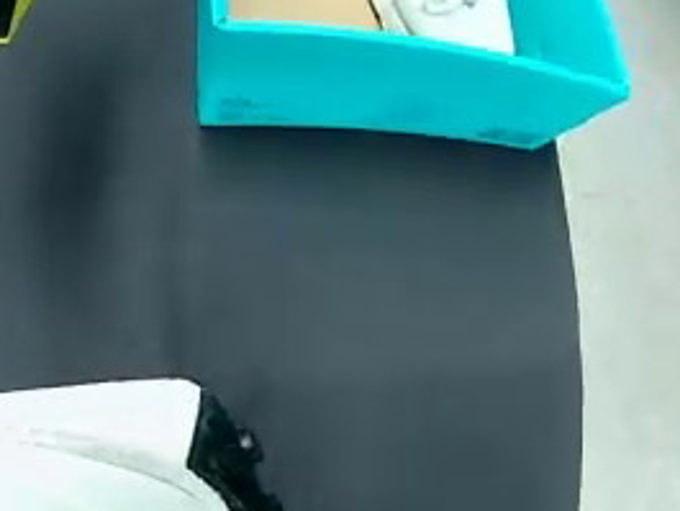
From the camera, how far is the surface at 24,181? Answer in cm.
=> 35.6
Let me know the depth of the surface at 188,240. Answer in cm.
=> 38.2
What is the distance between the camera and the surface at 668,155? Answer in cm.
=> 168.5
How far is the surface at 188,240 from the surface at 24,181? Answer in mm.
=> 137
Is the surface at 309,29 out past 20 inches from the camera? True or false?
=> False.
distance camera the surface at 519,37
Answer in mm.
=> 473
